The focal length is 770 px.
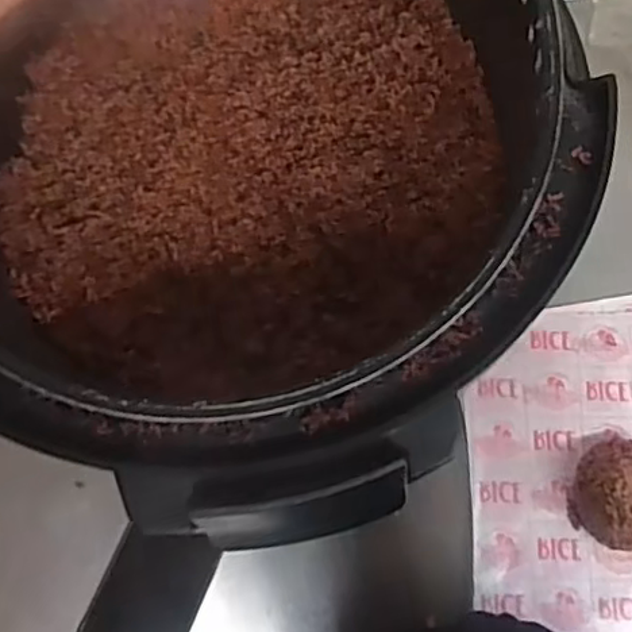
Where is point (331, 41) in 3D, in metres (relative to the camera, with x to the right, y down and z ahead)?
(0.012, -0.211, 0.574)

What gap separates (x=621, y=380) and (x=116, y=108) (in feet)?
1.548

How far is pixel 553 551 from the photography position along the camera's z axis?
630 mm

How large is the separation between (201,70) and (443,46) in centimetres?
18.2

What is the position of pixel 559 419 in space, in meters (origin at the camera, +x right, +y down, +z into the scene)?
(0.209, 0.087, 0.655)

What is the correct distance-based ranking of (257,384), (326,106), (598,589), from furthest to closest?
(598,589) > (326,106) > (257,384)

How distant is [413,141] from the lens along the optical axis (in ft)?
1.779

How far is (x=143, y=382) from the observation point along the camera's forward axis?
48.3cm

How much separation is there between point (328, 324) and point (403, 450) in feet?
0.488

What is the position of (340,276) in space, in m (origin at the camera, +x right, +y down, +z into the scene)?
(0.018, -0.028, 0.528)

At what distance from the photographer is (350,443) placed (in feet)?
1.193

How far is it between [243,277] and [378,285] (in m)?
0.093

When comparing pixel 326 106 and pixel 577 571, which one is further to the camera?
pixel 577 571

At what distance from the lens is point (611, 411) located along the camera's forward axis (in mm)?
654

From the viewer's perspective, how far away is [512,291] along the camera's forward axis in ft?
1.254

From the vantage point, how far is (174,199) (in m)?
0.550

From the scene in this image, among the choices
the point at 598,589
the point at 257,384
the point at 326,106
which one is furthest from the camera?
the point at 598,589

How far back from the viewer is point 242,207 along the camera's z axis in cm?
54.9

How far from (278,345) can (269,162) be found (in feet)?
0.454

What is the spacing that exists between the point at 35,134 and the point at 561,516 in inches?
19.92

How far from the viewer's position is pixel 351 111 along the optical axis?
1.829 ft

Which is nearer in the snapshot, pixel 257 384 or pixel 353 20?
pixel 257 384

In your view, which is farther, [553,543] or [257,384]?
[553,543]
